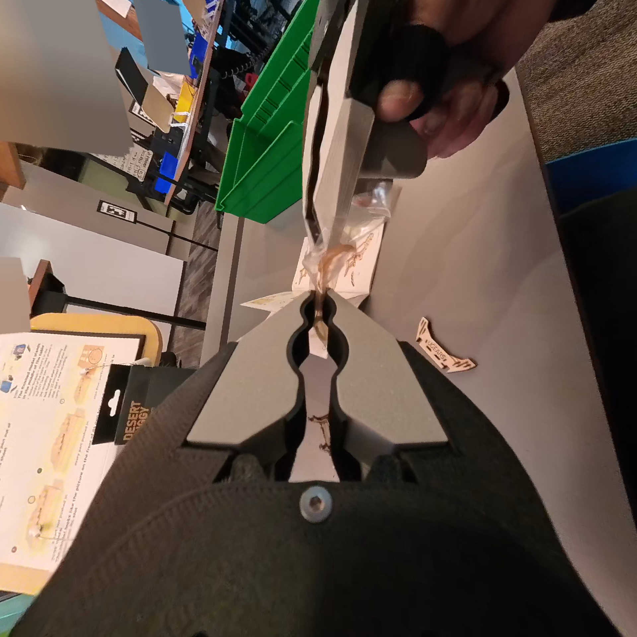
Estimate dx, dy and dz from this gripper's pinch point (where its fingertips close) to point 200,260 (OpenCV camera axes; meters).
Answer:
(-1.786, -0.859, 3.885)

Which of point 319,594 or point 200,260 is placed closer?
point 319,594

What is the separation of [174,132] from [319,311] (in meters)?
3.140

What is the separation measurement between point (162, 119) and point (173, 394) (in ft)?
9.985

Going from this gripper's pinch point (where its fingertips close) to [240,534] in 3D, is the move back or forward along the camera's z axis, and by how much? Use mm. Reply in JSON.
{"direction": "back", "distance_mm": 106}

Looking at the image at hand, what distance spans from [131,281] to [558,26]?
4936 mm

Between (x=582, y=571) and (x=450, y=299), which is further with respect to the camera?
(x=450, y=299)

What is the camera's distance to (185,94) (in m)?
2.464

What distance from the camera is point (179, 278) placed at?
4634mm

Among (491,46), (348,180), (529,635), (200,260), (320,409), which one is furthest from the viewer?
(200,260)

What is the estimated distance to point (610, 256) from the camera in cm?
17.4

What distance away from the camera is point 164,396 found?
1.116 ft

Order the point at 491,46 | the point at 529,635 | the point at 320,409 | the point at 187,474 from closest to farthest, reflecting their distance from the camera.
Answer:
the point at 529,635, the point at 187,474, the point at 491,46, the point at 320,409

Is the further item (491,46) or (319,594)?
(491,46)

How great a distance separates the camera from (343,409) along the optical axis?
7.1cm

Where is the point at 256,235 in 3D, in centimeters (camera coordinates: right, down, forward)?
(-13.8, -18.5, 59.9)

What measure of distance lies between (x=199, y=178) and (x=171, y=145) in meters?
0.352

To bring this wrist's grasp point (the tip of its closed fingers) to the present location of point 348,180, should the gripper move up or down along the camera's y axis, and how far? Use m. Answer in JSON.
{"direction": "up", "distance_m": 0.049}

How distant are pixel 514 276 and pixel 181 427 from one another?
219 mm

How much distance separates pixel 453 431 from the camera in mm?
66

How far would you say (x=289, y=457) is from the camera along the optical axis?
0.326 m

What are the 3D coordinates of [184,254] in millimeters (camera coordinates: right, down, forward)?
(-2484, -1182, 4948)

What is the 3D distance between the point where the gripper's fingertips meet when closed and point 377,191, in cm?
8.0

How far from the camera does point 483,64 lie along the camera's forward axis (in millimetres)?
154

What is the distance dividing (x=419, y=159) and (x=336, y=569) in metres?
0.167

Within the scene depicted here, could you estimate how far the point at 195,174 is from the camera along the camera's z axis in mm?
2441

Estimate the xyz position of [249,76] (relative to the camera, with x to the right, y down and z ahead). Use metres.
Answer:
(-0.721, -2.551, 2.813)
